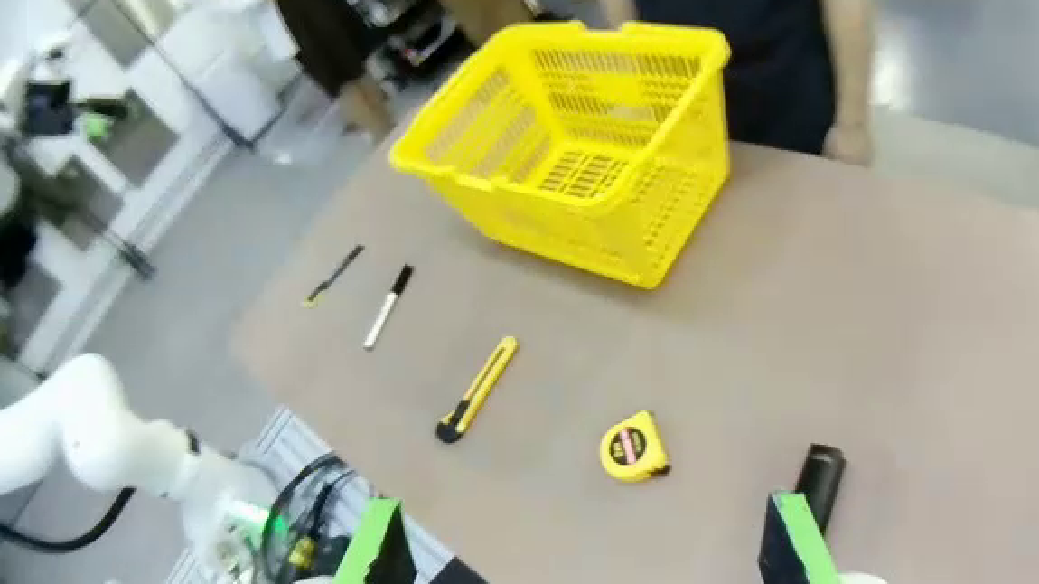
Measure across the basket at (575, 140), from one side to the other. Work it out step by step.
Actual size ≈ 27.7 cm
Edge pixels: (531, 252), (601, 32)
Size in the image = √((601 - 531)² + (252 - 32)²) = 231 px
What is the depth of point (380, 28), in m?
2.956
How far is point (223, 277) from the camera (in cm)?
293.8
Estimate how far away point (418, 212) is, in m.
1.006
